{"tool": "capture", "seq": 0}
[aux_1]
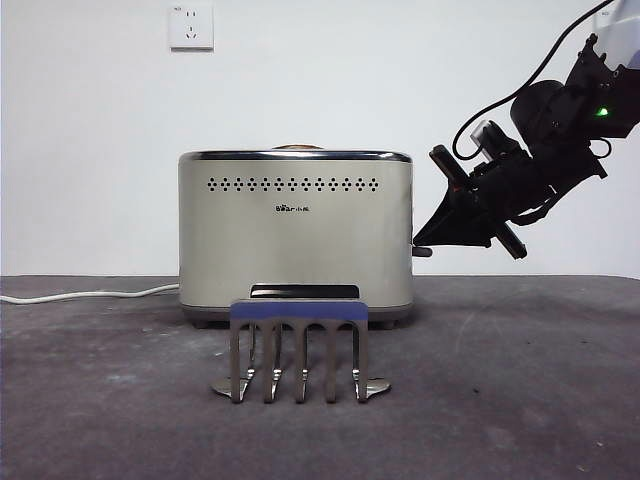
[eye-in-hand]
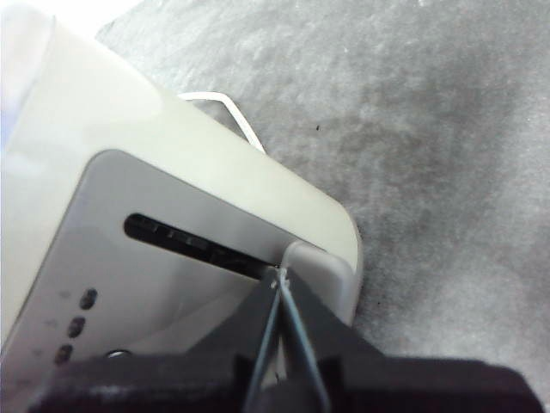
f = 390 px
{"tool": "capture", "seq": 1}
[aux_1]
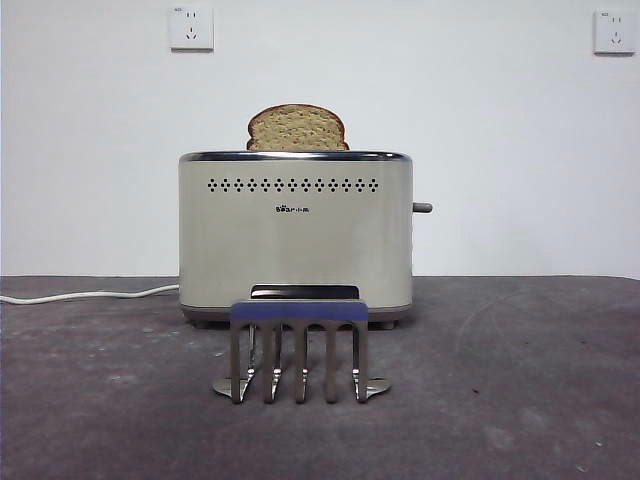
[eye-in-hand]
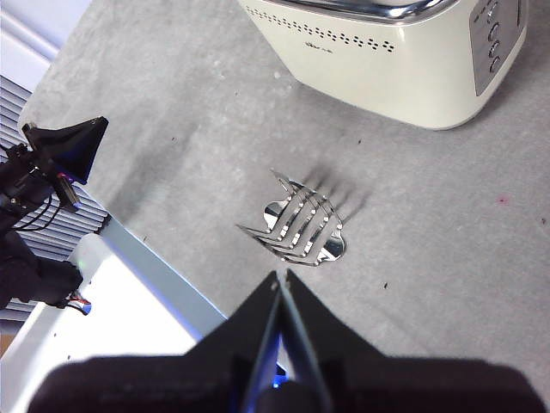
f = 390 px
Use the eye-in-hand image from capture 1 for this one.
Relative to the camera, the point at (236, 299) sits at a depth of 46 centimeters.
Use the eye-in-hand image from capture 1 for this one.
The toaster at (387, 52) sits 30 centimeters from the camera.
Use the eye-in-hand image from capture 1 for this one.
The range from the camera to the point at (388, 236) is 40 centimeters.
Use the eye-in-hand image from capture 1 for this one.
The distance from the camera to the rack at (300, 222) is 45 centimeters.
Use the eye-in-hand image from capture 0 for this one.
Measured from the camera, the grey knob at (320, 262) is 16 centimeters away.
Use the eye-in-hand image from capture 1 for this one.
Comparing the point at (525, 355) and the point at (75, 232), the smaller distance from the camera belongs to the point at (525, 355).
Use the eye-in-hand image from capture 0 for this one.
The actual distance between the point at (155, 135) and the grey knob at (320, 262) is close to 8 centimeters.
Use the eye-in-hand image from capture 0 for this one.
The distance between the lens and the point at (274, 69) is 33 centimeters.
